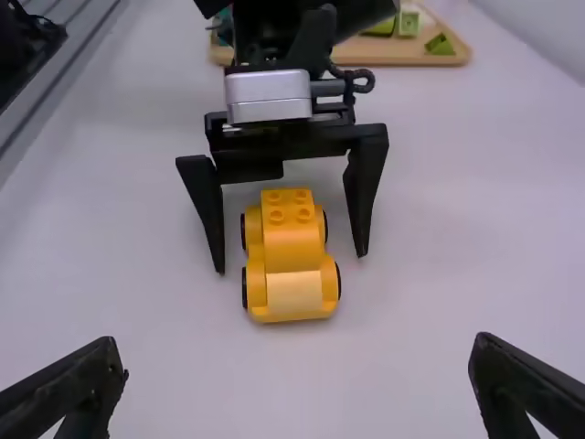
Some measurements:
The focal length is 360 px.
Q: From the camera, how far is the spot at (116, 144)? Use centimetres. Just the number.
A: 34.7
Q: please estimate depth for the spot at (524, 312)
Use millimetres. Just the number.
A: 241
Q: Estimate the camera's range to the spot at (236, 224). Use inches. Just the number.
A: 11.2
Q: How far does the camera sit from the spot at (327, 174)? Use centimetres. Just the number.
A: 33.1
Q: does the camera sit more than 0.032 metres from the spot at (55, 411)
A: Yep.
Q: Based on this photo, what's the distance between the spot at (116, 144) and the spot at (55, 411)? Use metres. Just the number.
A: 0.324
